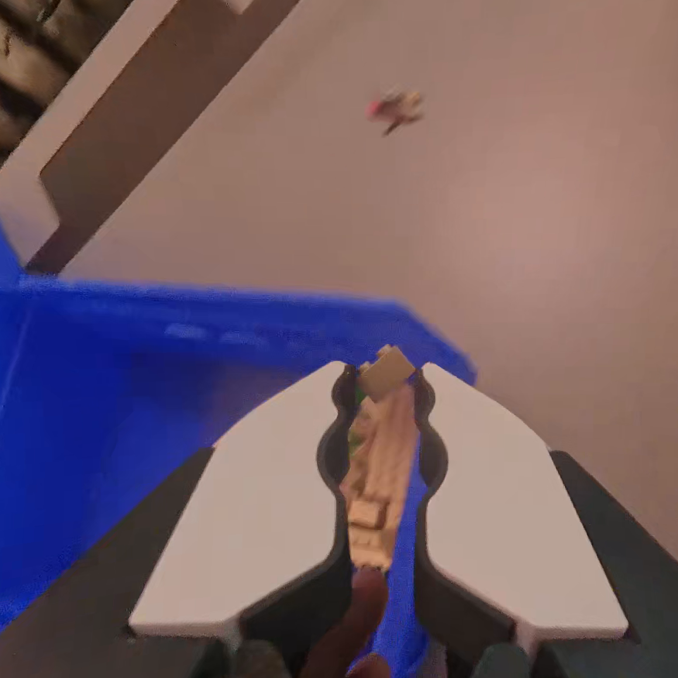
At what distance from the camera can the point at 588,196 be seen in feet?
0.838

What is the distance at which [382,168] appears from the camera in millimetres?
331

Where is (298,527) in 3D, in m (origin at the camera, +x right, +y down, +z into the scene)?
(-0.006, 0.031, 0.074)

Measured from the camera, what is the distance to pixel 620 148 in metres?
0.255

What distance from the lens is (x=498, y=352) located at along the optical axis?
0.830 feet

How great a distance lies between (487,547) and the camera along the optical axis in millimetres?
68

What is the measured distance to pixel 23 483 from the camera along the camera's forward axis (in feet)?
1.091

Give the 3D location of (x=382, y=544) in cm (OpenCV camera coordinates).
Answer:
(2.5, 10.9, 23.3)

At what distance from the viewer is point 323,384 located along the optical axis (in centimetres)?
11.4

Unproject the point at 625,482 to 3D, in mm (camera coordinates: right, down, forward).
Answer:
(137, 69, 202)

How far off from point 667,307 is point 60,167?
1.815 feet

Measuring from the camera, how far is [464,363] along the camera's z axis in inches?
8.29

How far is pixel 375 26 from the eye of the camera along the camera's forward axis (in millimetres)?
374

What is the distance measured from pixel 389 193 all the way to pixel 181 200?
19.2 cm
